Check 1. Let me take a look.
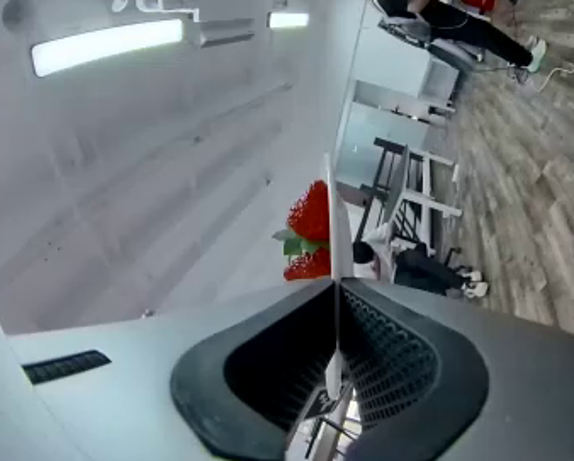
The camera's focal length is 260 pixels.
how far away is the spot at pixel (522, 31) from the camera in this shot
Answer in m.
The distance between the lens and the spot at pixel (522, 31) is 1.26 m.

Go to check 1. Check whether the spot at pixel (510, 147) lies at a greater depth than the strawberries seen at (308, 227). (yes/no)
Yes

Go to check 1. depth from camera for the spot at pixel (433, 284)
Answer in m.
Along the camera's viewing axis, the spot at pixel (433, 284) is 1.84 m out.

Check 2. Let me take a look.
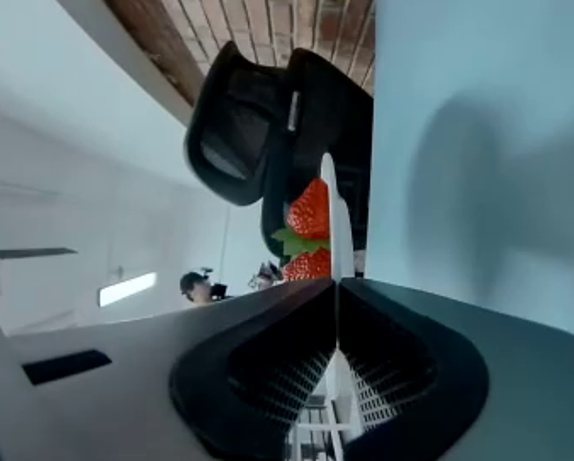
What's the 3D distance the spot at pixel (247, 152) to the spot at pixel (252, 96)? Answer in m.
The spot at pixel (247, 152) and the spot at pixel (252, 96) are 0.10 m apart.

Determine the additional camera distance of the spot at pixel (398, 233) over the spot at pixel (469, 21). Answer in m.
The depth offset of the spot at pixel (398, 233) relative to the spot at pixel (469, 21) is 0.17 m.

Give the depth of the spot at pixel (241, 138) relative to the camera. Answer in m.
The image puts the spot at pixel (241, 138) at a depth of 0.43 m.

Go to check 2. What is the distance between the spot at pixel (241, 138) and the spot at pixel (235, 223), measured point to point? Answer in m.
A string stretched from the spot at pixel (241, 138) to the spot at pixel (235, 223) would measure 4.11 m.

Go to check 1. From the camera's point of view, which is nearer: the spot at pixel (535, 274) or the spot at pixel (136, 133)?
Out of the spot at pixel (535, 274) and the spot at pixel (136, 133), closest to the camera is the spot at pixel (535, 274).

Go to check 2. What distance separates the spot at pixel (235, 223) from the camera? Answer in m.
The range from the camera to the spot at pixel (235, 223) is 4.47 m.

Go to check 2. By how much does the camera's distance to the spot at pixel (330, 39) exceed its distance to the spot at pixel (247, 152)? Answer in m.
The front-to-back separation from the spot at pixel (247, 152) back to the spot at pixel (330, 39) is 0.09 m.

